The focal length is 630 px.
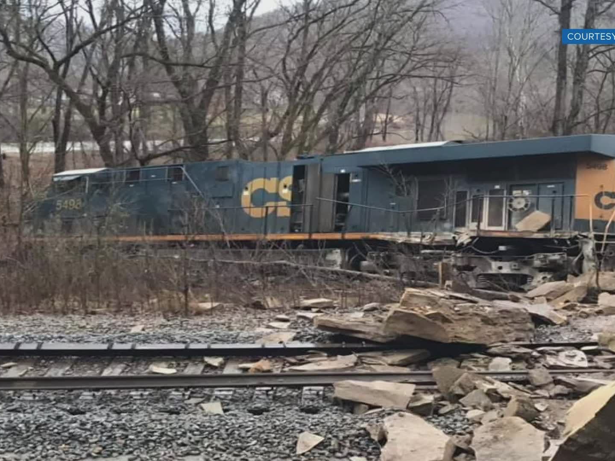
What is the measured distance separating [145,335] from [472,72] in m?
30.4

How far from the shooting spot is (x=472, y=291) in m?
10.7

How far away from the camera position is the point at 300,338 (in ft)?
25.2

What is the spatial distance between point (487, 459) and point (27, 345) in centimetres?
546

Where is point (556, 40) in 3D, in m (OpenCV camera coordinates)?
(12.12, -9.24, 30.32)

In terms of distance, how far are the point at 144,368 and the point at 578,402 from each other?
4484mm

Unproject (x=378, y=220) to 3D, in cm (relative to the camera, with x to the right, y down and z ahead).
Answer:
(175, -24, 1549)

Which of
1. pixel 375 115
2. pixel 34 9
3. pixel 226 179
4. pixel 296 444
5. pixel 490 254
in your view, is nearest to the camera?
pixel 296 444

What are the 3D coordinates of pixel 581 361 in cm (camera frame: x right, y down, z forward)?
(281, 135, 637)

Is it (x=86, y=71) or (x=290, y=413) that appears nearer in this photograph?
(x=290, y=413)

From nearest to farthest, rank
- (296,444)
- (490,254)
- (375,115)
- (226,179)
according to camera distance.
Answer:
(296,444) → (490,254) → (226,179) → (375,115)

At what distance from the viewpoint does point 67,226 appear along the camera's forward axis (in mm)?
14648

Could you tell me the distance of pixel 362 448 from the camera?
4.32 metres

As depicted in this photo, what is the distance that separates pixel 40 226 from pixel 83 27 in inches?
688

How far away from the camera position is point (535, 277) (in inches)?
492

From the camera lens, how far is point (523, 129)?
3624cm

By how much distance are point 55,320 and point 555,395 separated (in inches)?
288

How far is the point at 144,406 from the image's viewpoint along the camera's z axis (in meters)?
5.47

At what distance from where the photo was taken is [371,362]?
6662 mm

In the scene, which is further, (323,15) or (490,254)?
(323,15)

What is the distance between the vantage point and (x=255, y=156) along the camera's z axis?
2914cm

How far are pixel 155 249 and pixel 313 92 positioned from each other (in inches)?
614

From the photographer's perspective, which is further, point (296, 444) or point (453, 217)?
point (453, 217)
